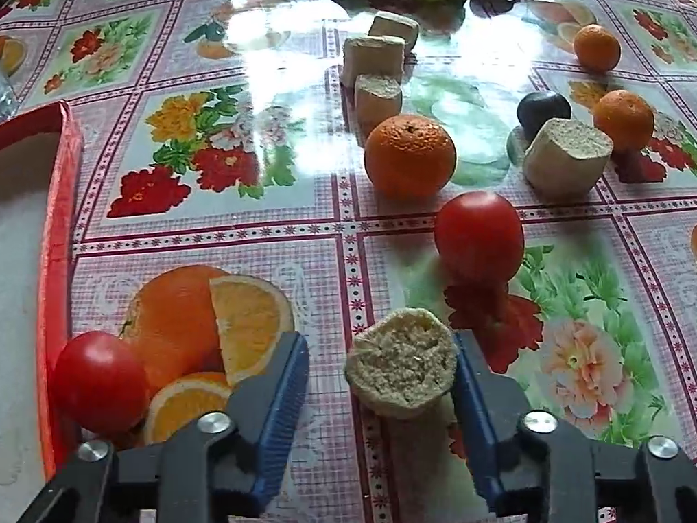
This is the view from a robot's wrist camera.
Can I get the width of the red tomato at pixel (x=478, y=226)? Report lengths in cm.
3.1 centimeters
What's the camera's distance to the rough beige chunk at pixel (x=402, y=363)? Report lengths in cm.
10.0 centimeters
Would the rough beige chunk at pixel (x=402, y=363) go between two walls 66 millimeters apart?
yes
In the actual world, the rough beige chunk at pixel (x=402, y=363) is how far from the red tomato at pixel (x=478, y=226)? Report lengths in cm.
5.6 centimeters
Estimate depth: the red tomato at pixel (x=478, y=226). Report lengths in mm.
135 millimeters
